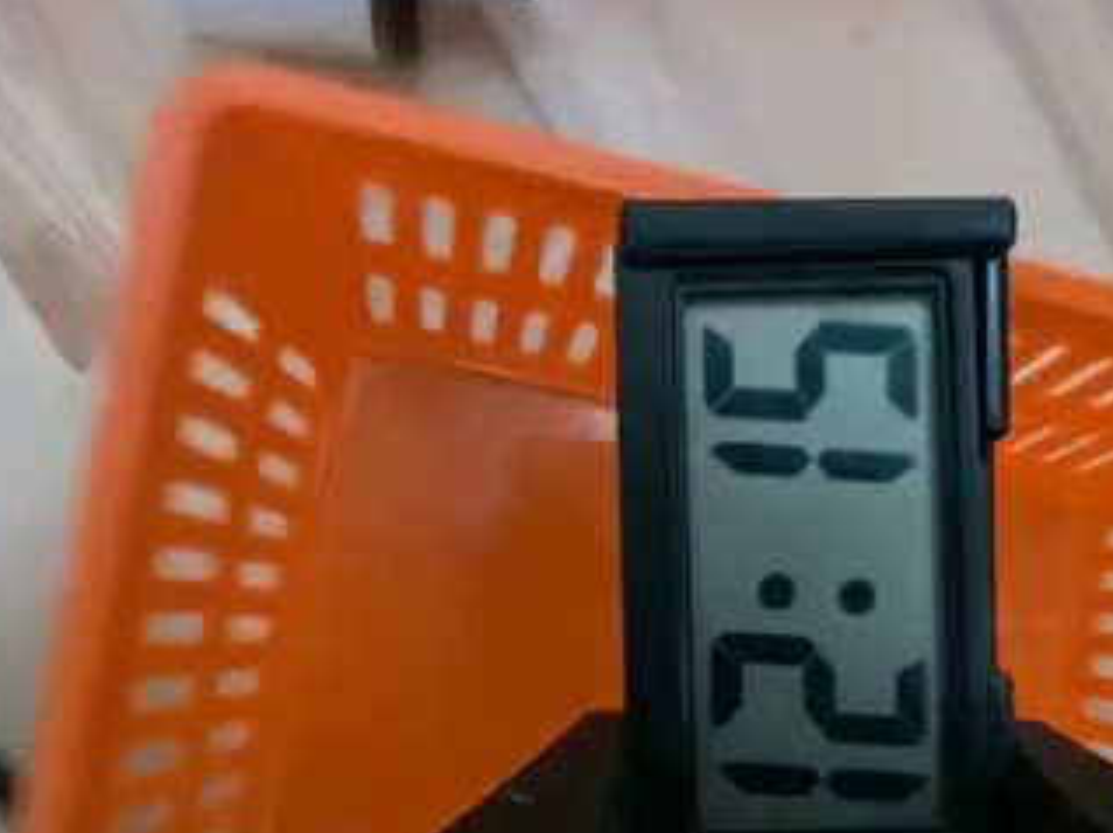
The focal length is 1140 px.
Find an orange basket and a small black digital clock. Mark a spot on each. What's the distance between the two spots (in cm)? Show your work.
Orange basket: pixel (288, 638), depth ≈ 16.0 cm
Small black digital clock: pixel (810, 551), depth ≈ 9.5 cm
Difference in the image plane ≈ 6.9 cm
Depth difference = 16.0 - 9.5 = 6.5 cm
Total distance = sqrt(difference in the image plane^2 + depth difference^2) = sqrt(6.9^2 + 6.5^2) = 9.5 cm
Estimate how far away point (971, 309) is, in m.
0.10
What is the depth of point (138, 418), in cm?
10.8
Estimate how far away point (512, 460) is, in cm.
17.1
